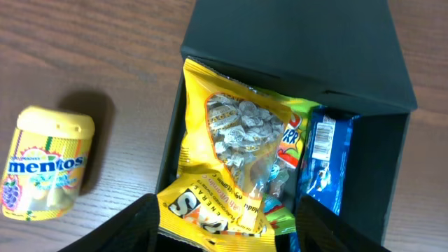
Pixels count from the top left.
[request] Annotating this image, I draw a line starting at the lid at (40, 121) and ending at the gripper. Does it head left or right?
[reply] Right
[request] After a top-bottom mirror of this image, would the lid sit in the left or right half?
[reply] Left
